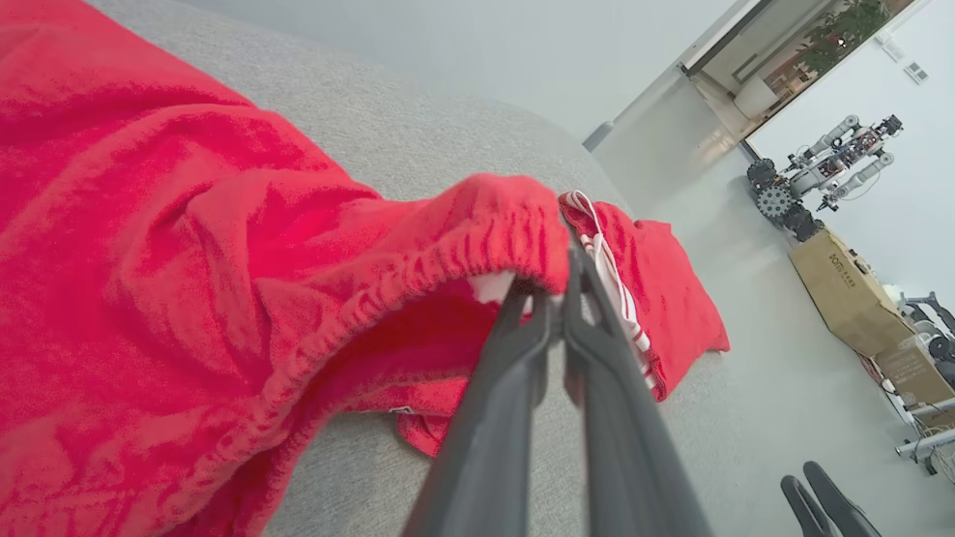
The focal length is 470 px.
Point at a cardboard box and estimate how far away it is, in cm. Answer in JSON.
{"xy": [865, 322], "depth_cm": 223.1}
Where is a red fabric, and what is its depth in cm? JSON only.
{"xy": [187, 293], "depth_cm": 14.7}
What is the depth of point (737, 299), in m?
1.884
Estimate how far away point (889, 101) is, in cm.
295.8
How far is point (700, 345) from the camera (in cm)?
41.9
